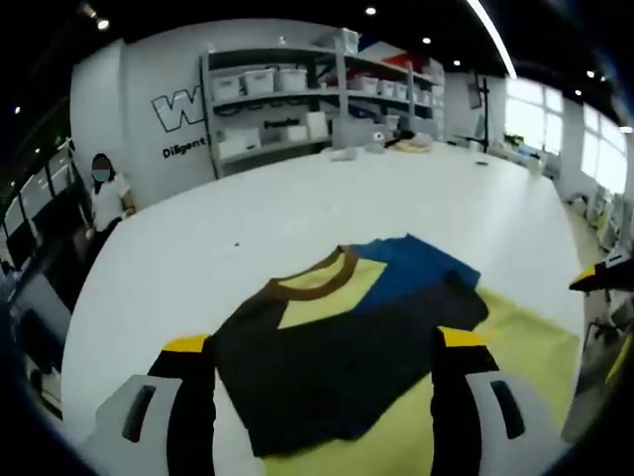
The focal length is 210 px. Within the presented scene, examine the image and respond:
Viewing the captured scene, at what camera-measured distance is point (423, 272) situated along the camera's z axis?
0.861 ft

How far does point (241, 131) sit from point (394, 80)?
2937 mm

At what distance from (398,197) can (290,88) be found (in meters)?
1.93

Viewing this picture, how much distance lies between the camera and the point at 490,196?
0.49m

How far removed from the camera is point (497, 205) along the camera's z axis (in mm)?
441

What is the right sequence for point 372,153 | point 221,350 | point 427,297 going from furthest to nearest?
1. point 372,153
2. point 427,297
3. point 221,350

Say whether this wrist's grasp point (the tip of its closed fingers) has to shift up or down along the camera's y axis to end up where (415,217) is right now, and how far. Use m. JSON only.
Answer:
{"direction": "up", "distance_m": 0.092}

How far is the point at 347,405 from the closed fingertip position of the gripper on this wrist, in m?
0.10

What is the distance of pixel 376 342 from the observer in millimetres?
189

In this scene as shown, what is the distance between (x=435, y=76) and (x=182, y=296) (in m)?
5.56

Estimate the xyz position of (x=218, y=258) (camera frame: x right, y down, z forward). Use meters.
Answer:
(-0.183, 0.036, 0.341)

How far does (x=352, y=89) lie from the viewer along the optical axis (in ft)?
7.90

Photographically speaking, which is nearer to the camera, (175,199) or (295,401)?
(295,401)

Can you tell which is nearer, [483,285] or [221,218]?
[483,285]

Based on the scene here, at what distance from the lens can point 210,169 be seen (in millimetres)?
2134

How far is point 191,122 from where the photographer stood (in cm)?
177.5

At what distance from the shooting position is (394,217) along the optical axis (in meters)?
0.41

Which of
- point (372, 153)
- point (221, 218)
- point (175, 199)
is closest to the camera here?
point (221, 218)

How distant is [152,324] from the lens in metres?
0.21

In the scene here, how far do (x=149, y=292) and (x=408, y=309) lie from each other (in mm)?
406

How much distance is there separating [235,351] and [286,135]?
7.740 ft

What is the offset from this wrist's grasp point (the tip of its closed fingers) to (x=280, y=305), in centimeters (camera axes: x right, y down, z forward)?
(-4.7, 3.2, 11.8)

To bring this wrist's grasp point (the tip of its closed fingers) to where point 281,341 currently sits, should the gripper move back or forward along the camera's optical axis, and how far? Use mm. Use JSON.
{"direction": "forward", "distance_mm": 76}

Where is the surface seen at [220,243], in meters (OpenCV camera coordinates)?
(-0.201, 0.011, 0.384)

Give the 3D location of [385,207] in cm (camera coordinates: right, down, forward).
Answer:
(14.4, -6.7, 45.5)

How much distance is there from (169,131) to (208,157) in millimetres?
600
